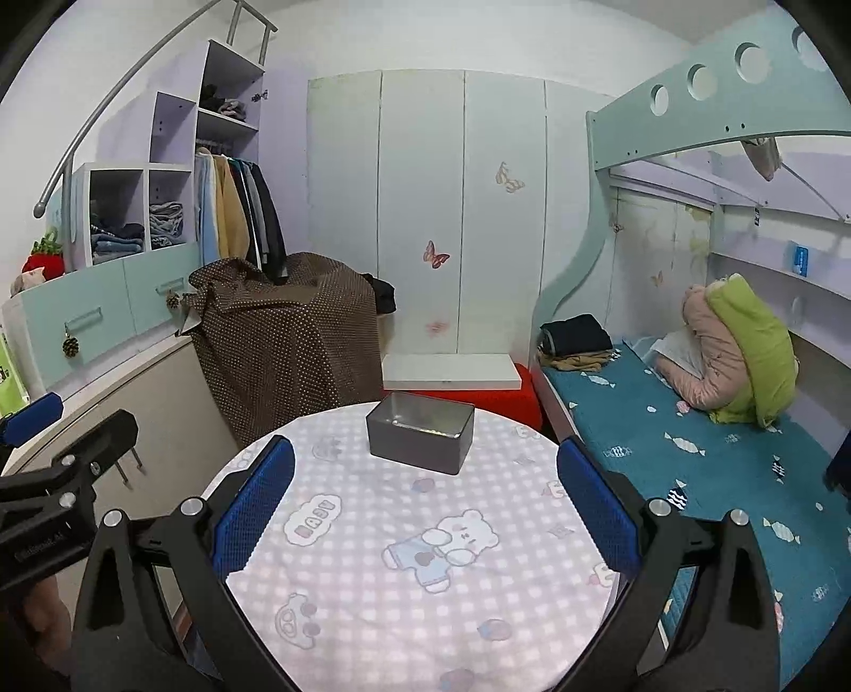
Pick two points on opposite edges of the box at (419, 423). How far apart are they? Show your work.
True size ~ 11.1 cm
Endpoints: (412, 466), (425, 396)
Apparent size = sqrt((425 - 412)**2 + (466 - 396)**2) = 71 px
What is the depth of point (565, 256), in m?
1.469
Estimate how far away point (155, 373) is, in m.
0.695
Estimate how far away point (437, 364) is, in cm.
155.7
